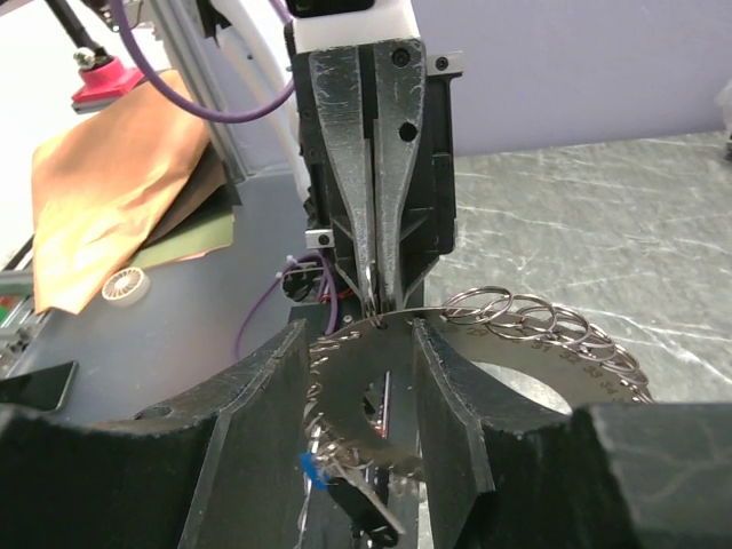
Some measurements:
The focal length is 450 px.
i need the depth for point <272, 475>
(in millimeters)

Looks like 98 millimeters.

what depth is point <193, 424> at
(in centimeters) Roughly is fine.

About 6 centimeters.

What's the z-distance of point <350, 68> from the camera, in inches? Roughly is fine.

Maybe 7 inches.

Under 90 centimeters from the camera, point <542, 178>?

Yes

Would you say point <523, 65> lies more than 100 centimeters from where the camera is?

No

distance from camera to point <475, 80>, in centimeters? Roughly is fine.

Roughly 68 centimeters from the viewpoint.

